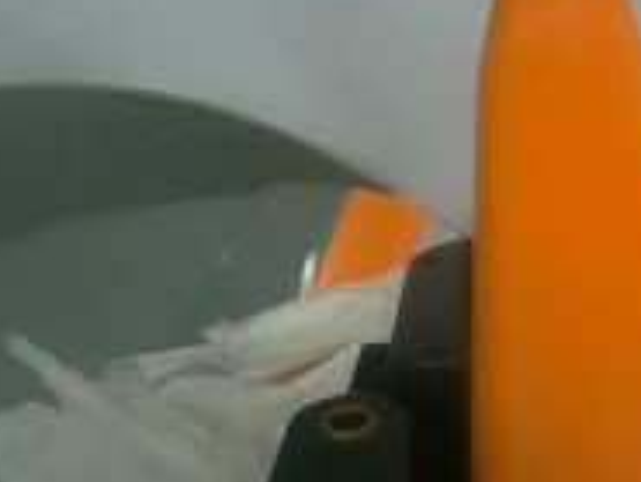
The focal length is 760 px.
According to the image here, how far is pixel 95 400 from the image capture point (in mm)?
172

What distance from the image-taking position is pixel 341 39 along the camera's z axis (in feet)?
0.67

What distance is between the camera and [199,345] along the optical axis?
0.568 feet

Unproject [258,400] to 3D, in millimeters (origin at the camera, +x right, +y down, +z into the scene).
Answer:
(-12, 32, 158)

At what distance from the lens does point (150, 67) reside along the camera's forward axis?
0.725 ft

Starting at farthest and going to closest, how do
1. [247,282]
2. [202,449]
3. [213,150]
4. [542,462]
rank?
[213,150] > [247,282] > [202,449] > [542,462]

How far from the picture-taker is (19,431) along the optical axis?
174 mm

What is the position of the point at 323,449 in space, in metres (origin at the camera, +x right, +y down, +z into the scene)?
(0.001, 0.019, 0.069)

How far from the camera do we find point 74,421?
170 millimetres

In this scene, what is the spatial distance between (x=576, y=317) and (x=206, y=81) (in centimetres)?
15.6

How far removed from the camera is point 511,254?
0.08 metres

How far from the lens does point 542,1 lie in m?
0.10

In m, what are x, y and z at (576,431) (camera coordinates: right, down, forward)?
(0.024, 0.018, 0.068)

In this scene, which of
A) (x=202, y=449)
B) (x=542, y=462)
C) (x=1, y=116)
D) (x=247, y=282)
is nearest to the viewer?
(x=542, y=462)

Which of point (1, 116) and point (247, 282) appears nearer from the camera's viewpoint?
point (247, 282)

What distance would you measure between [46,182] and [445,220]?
0.10 metres

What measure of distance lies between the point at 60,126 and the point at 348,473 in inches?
6.80

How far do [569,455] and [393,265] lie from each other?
0.324 ft

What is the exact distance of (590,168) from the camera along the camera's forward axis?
0.08 metres

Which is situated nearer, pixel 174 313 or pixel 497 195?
pixel 497 195

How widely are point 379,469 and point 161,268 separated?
0.420ft

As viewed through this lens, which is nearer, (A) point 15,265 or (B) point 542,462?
(B) point 542,462
